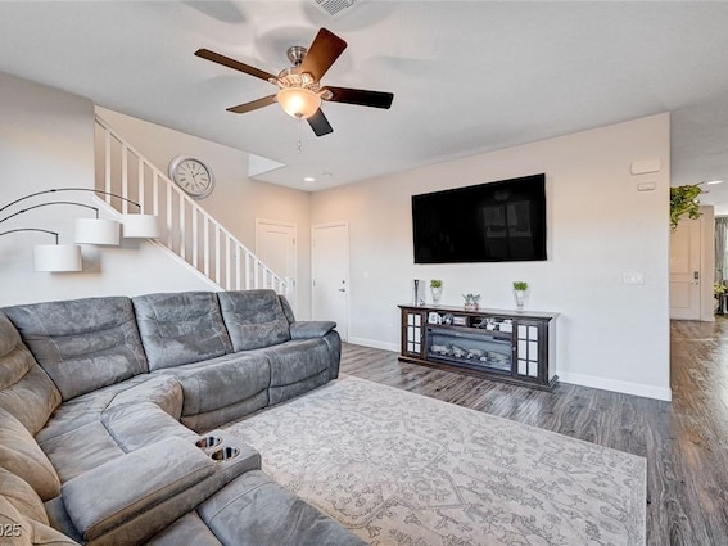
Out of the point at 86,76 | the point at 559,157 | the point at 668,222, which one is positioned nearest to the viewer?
the point at 86,76

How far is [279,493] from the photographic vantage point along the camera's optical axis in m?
1.18

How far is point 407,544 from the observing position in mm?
1529

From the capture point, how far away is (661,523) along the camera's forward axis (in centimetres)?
167

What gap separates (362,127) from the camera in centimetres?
349

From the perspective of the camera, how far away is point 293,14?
196cm

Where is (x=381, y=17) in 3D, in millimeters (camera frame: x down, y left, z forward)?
(-1454, -102, 1970)

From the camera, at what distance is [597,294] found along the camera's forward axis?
141 inches

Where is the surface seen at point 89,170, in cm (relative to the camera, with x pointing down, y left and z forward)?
(-91, 243, 303)

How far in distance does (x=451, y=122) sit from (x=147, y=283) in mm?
3328

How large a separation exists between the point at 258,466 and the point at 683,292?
9.59 m

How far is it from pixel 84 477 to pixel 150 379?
142cm

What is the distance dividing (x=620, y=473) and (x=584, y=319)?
193cm

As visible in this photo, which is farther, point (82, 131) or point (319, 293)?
point (319, 293)

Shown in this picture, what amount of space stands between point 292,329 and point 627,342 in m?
3.34

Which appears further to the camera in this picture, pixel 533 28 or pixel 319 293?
pixel 319 293

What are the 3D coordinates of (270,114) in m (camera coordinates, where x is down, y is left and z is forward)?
(-1.48, 0.88, 3.23)

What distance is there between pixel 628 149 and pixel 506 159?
1.16m

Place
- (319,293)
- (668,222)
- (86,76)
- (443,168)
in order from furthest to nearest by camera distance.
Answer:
(319,293) → (443,168) → (668,222) → (86,76)

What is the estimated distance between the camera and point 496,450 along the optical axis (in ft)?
7.58

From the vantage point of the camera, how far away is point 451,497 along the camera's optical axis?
1836 millimetres

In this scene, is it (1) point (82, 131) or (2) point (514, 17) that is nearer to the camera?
(2) point (514, 17)

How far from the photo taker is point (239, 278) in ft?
14.1
